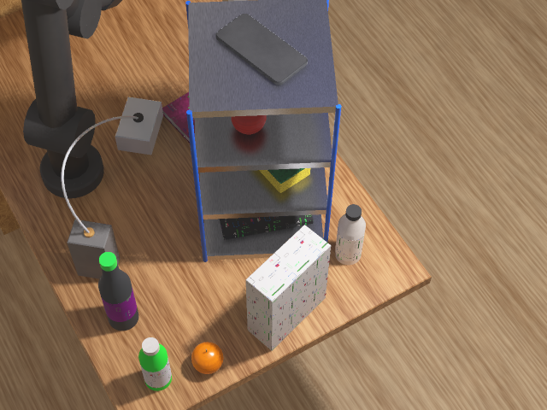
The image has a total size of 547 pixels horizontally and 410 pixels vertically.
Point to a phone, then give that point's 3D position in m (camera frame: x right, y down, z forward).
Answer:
(261,49), at (-0.019, -0.262, 1.671)

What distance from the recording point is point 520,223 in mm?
3069

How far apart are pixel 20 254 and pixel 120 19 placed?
0.95m

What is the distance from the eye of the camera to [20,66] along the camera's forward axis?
7.524 ft

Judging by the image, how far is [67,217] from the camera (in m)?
2.07

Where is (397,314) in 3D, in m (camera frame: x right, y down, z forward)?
(0.362, 0.320, 2.900)

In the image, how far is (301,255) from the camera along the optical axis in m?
1.79

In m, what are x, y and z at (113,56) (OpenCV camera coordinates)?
(-0.372, -0.344, 2.310)

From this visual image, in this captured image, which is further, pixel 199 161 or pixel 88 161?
pixel 88 161

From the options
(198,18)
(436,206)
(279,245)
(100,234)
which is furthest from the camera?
(436,206)

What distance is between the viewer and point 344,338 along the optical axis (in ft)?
9.38

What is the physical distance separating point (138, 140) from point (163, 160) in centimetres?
7.3

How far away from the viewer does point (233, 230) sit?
202.6 cm

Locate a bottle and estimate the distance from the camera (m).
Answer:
(350, 236), 1.920 m

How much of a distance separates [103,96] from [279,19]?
663 mm

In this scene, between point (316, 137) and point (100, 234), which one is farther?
point (100, 234)

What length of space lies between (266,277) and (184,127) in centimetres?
53.9

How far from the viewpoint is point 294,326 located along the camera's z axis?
193.1 centimetres

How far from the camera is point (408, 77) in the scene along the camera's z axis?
3379mm
